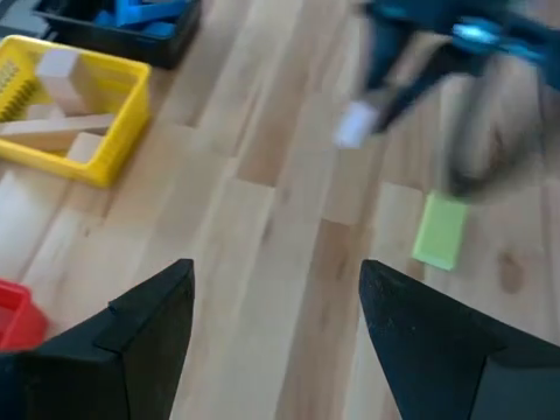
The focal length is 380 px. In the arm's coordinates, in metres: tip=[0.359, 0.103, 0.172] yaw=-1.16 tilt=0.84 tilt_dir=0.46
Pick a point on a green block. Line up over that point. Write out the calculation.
Green block: at (442, 229)
Where the gripper would land: (280, 360)
Offset right in the image ~ 0.132 m
Offset up in the image ~ 0.095 m
Image right, in the arm's axes = (cos(yaw), sin(yaw)) = (cos(-1.16), sin(-1.16)) = (0.399, -0.917)
Image up, in the arm's axes = (-sin(yaw), cos(yaw)) = (0.917, 0.399)
Move = offset right * image right + offset up * image up = 0.132 * (0.399, -0.917) + 0.095 * (0.917, 0.399) = (0.140, -0.083) m
Target = tip + move = (0.359, 0.103) + (0.140, -0.083) = (0.499, 0.020) m
Length of the move = sqrt(0.140**2 + (-0.083)**2) = 0.163 m
Lined up to begin with (within 0.02 m)? 0.163 >= 0.02, so no
